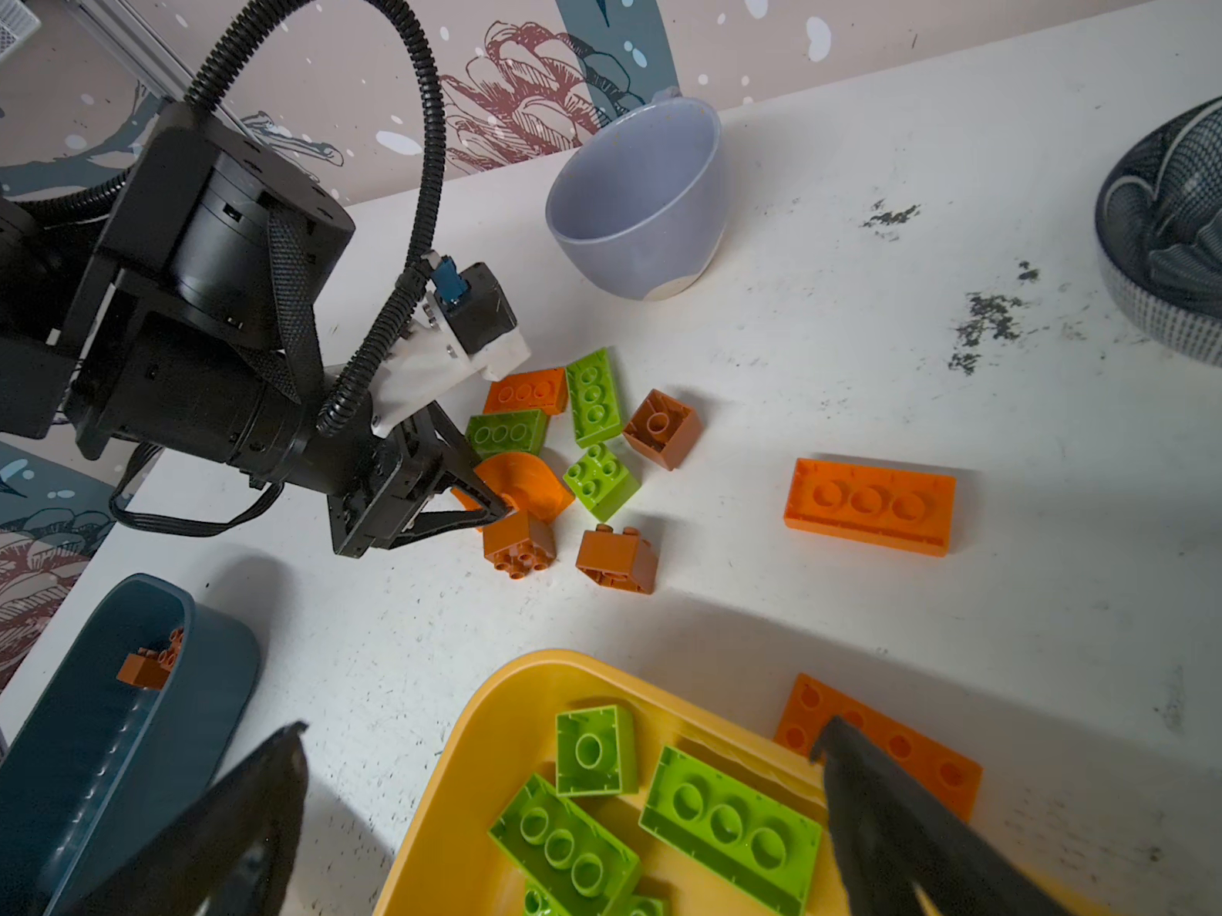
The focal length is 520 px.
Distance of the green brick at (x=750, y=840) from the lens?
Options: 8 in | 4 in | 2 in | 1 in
8 in

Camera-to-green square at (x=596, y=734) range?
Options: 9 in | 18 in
9 in

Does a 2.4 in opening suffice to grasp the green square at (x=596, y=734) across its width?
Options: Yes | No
Yes

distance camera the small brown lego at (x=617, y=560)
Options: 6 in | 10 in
10 in

